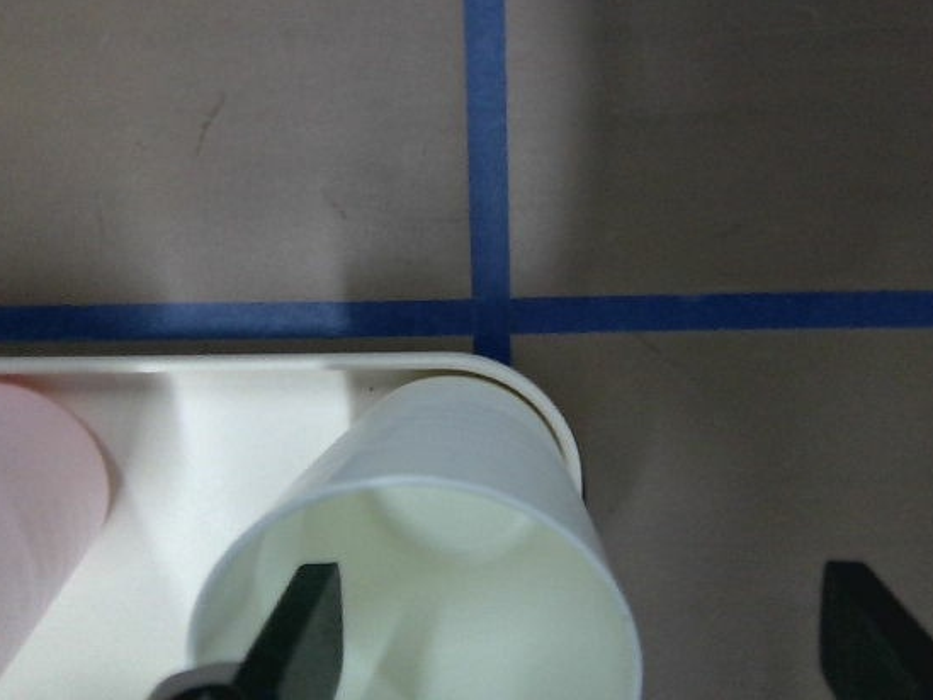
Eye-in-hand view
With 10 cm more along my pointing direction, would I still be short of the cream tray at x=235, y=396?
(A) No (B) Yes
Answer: (A)
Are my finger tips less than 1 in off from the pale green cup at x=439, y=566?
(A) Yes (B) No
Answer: (B)
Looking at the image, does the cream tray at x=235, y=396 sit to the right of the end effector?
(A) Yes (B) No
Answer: (B)
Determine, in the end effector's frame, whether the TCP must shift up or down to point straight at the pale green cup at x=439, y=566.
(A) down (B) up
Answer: (A)
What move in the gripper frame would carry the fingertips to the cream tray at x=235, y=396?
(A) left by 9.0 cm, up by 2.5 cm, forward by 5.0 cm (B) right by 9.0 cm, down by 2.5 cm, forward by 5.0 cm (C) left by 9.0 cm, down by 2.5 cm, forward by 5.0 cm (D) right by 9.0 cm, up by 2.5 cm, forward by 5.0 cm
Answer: (A)
